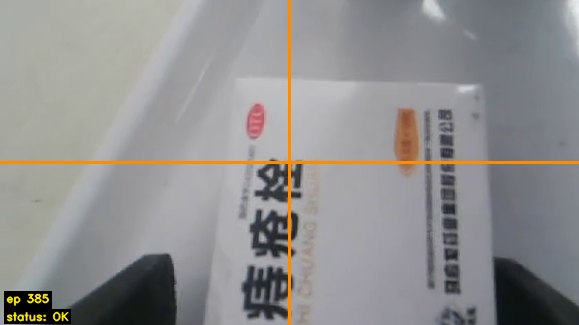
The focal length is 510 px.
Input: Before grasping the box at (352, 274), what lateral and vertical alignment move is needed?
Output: 0.3 centimeters to the right and 1.8 centimeters up.
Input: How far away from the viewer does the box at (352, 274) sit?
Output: About 9.6 centimeters.
